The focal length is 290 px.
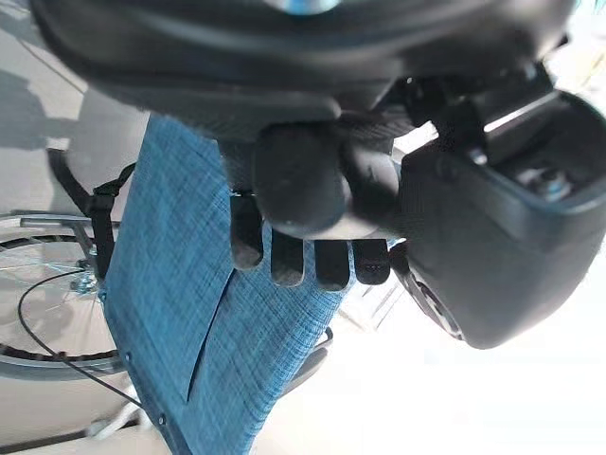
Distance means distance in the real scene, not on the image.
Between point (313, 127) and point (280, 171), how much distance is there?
12 mm

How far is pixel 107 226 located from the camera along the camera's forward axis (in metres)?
0.547

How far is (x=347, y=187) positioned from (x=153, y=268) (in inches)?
12.83

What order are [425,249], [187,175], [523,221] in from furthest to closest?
1. [187,175]
2. [425,249]
3. [523,221]

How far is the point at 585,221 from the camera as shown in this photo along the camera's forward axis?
0.045 m

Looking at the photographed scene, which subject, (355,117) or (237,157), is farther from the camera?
(237,157)

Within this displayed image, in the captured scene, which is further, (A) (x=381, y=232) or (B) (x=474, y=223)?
(A) (x=381, y=232)

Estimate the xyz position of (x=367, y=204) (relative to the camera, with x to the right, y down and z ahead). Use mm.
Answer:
(13, -8, 70)

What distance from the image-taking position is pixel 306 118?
60 millimetres

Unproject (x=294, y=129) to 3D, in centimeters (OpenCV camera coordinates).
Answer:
(-0.5, -2.4, 6.3)

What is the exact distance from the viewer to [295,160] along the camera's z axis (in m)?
0.063

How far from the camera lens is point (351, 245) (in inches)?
6.22

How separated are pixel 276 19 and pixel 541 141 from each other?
0.153 ft

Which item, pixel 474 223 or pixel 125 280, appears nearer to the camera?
pixel 474 223

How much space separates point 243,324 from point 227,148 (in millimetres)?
180

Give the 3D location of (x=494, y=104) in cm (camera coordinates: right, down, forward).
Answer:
(3.0, -2.3, 4.9)

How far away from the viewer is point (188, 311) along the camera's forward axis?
0.914 ft

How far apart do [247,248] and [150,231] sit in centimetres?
26.3

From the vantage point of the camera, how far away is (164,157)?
313 millimetres

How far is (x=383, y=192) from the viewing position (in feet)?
0.243

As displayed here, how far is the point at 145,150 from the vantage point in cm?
34.4

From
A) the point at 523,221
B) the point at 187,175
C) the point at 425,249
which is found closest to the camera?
the point at 523,221
